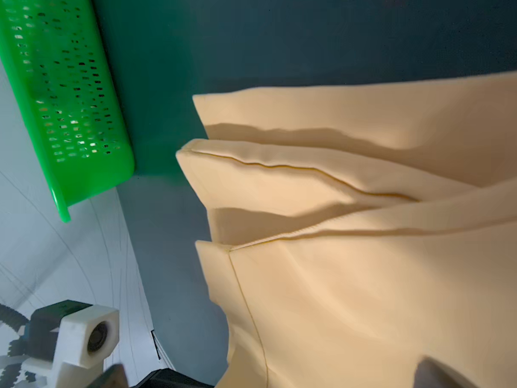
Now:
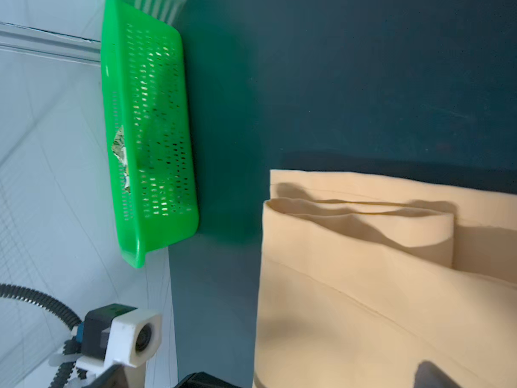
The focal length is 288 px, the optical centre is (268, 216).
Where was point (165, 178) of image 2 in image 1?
[76, 110]
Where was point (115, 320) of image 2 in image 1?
moved
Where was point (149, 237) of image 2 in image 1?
[69, 187]
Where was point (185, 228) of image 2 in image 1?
[117, 171]
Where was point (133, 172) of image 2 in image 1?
[26, 105]
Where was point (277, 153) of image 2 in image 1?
[190, 57]
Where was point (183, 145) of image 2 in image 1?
[96, 64]
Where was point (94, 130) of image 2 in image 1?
out of view
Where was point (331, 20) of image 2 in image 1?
out of view
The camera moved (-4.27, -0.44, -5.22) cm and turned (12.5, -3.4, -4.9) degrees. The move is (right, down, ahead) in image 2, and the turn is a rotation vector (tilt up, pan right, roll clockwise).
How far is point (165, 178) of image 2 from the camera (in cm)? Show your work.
In image 1: (76, 110)
Lens distortion: small, but non-square pixels can throw off triangulation
Depth by eye ≈ 40.4 cm
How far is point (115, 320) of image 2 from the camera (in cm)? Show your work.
In image 1: it moved, so can't triangulate
Depth by eye ≈ 19.8 cm
